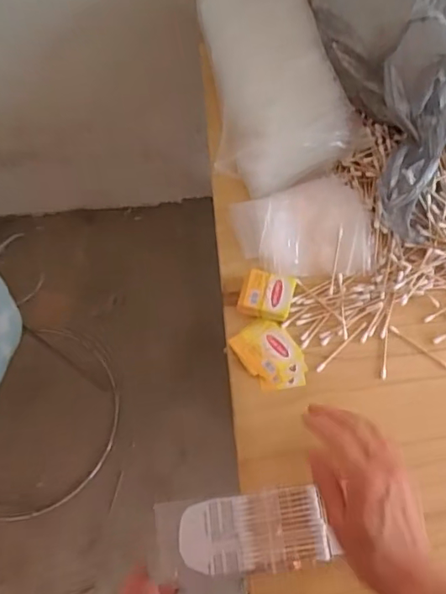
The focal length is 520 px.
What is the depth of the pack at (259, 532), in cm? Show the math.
Endpoints: (153, 573), (340, 548)
True span ≈ 15.8 cm
Span in pixels = √((340 - 153)² + (573 - 548)²) = 189 px
Depth = focal length × true span / span in pixels = 520 × 15.8 / 189 = 43.5 cm
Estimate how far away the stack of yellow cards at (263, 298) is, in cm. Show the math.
Endpoints: (241, 288), (291, 302)
True span ≈ 5.2 cm
Span in pixels = √((291 - 241)² + (302 - 288)²) = 52 px
Depth = focal length × true span / span in pixels = 520 × 5.2 / 52 = 52.0 cm
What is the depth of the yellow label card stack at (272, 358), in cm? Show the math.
Endpoints: (254, 321), (303, 386)
True span ≈ 7.9 cm
Span in pixels = √((303 - 254)² + (386 - 321)²) = 81 px
Depth = focal length × true span / span in pixels = 520 × 7.9 / 81 = 50.7 cm
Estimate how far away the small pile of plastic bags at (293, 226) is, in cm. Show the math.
Endpoints: (231, 224), (371, 224)
True span ≈ 14.6 cm
Span in pixels = 371 - 231 = 140 px
Depth = focal length × true span / span in pixels = 520 × 14.6 / 140 = 54.2 cm
